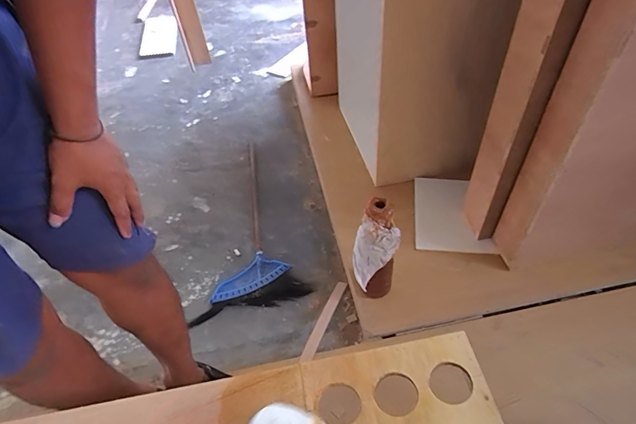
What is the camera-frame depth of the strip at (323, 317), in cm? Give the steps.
Edges: (342, 281), (304, 361)
Physical size across the line of sight ≈ 24.2 cm
Apparent size = sqrt((342 - 304)^2 + (361 - 281)^2) = 89 px
Focal length ≈ 390 px
Depth = focal length * physical size / apparent size = 390 * 24.2 / 89 = 106.0 cm
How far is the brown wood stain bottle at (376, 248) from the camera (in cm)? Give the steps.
Edges: (386, 199), (365, 295)
Physical size across the line of sight ≈ 23.9 cm
Apparent size = sqrt((386 - 365)^2 + (295 - 199)^2) = 98 px
Depth = focal length * physical size / apparent size = 390 * 23.9 / 98 = 95.1 cm
